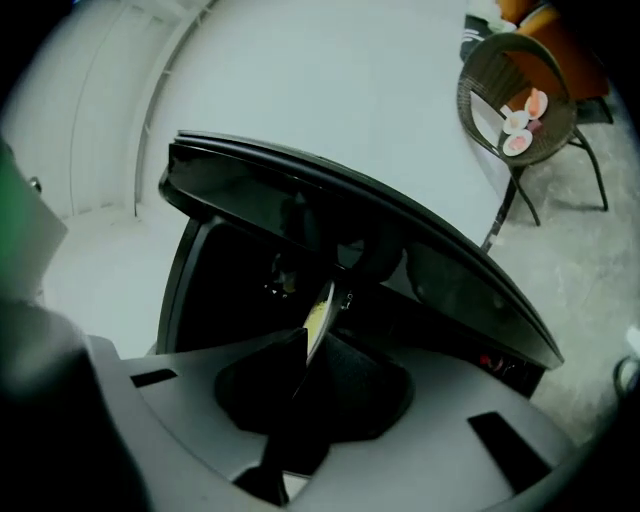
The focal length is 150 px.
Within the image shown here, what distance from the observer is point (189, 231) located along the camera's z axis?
0.413ft
